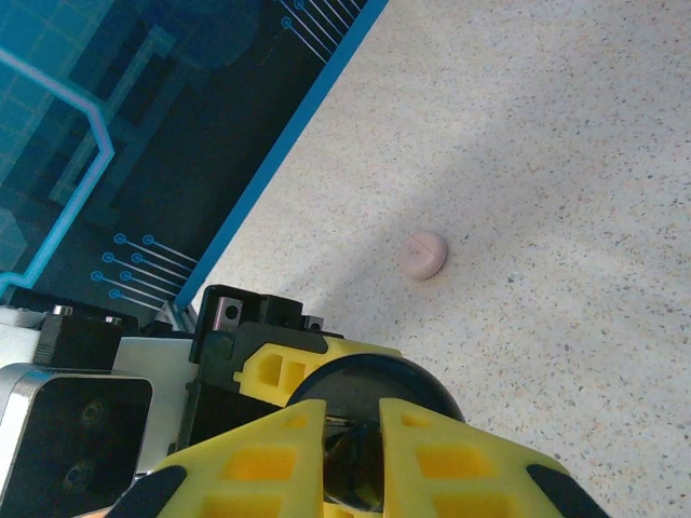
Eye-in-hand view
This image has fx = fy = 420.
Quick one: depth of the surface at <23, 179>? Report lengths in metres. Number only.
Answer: 0.592
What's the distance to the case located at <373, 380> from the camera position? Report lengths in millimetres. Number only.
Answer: 103
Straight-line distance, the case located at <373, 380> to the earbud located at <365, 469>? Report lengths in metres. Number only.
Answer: 0.022
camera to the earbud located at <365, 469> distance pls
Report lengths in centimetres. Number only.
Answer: 8.7
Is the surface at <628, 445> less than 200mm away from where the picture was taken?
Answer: No.
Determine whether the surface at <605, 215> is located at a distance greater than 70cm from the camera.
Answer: No.
